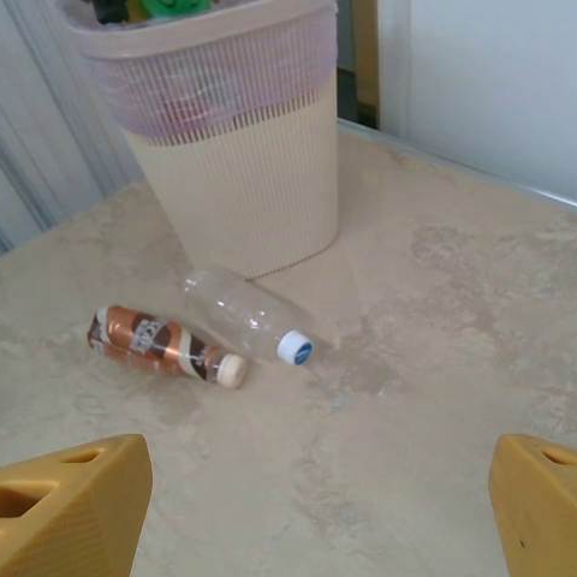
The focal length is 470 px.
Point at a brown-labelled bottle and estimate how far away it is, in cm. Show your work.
Location: (153, 343)
Opposite edges: (91, 325), (246, 371)
Apparent size = √((246 − 91)² + (371 − 325)²) = 162 px
True size ≈ 16.7 cm
Depth = focal length × true size ÷ apparent size = 470 × 16.7 ÷ 162 = 48.5 cm
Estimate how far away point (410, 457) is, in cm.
41.0
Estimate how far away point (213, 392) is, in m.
0.480
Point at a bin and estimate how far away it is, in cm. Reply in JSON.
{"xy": [219, 96], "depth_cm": 43.5}
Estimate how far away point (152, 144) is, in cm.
45.6
